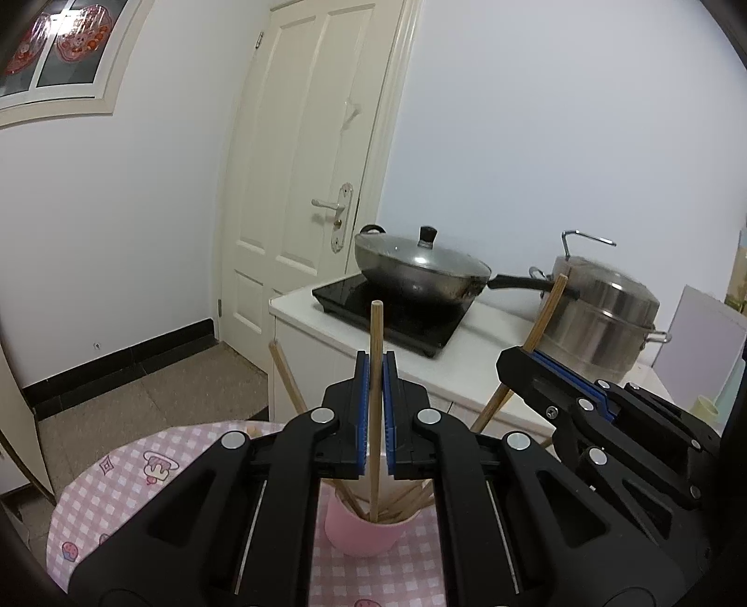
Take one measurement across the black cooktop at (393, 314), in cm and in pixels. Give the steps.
True size ≈ 27.3 cm
Endpoints: (314, 295), (454, 330)
Size in pixels = √((454 - 314)² + (330 - 295)²) = 144 px
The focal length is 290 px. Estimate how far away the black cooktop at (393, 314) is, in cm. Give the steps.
Depth = focal length · true size / size in pixels = 290 · 27.3 / 144 = 55.0 cm
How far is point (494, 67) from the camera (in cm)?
63.2
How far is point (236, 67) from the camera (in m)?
1.05
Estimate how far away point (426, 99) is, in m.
0.76
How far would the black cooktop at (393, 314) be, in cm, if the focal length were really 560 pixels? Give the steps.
Depth = focal length · true size / size in pixels = 560 · 27.3 / 144 = 106.2 cm
